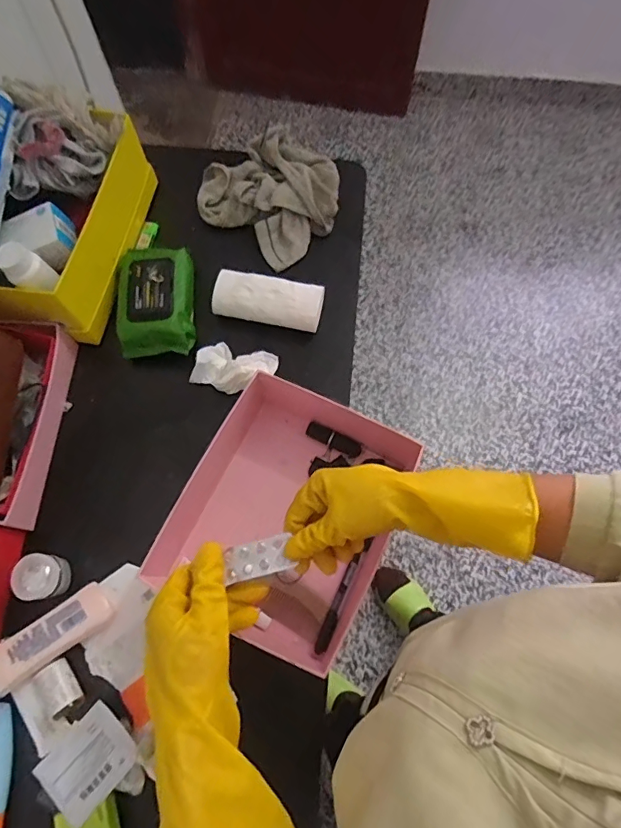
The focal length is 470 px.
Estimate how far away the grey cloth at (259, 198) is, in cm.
72.5
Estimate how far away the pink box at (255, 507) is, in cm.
53.2
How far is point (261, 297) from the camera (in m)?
0.643
